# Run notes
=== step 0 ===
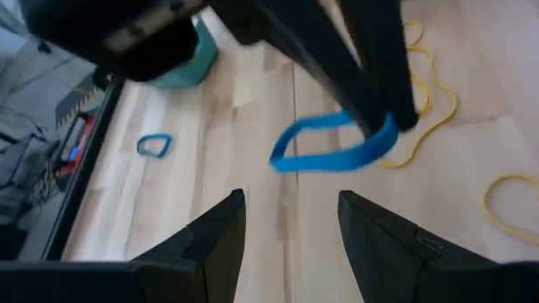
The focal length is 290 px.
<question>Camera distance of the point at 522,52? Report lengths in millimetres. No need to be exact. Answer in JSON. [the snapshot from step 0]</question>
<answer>{"estimate_mm": 232}</answer>
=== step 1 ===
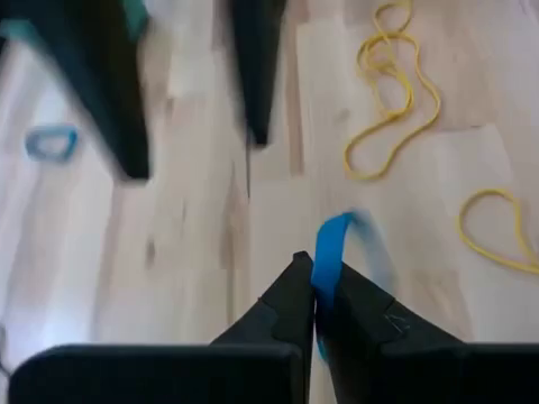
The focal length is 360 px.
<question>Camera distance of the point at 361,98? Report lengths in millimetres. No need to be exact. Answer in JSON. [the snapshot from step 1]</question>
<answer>{"estimate_mm": 276}</answer>
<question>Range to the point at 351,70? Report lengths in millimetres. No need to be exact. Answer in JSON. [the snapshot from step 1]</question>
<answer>{"estimate_mm": 290}</answer>
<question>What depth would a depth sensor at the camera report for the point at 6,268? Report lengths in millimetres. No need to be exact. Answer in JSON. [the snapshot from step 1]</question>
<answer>{"estimate_mm": 334}</answer>
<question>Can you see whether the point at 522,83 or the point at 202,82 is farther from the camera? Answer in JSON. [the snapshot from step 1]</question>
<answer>{"estimate": "point at 202,82"}</answer>
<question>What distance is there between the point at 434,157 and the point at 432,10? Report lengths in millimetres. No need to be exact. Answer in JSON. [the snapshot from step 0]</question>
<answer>{"estimate_mm": 168}</answer>
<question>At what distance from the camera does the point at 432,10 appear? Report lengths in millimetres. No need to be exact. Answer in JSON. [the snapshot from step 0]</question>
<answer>{"estimate_mm": 293}</answer>
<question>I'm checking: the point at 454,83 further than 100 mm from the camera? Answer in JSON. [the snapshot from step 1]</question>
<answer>{"estimate": true}</answer>
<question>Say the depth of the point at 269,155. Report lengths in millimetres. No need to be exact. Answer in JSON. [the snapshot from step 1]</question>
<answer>{"estimate_mm": 284}</answer>
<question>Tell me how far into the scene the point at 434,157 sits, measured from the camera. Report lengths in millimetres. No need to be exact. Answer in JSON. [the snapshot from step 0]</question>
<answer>{"estimate_mm": 226}</answer>
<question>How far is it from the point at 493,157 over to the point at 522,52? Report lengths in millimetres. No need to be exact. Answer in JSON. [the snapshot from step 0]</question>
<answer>{"estimate_mm": 98}</answer>
